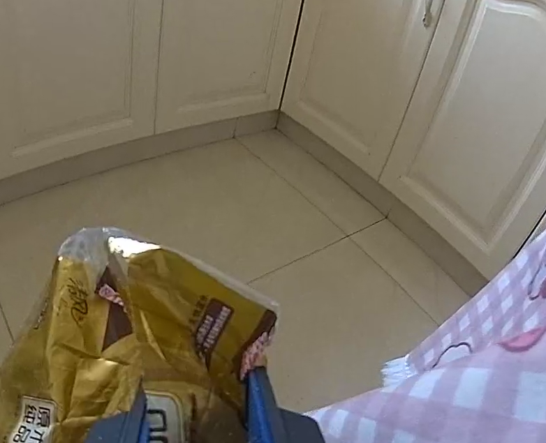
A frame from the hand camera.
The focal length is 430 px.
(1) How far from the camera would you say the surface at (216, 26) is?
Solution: 98.2 centimeters
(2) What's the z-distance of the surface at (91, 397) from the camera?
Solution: 10.9 centimeters
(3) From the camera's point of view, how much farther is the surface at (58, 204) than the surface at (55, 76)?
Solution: 13.4 centimeters
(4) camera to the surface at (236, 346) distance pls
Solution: 11.2 centimeters
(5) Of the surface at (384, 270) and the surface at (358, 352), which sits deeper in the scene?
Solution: the surface at (384, 270)
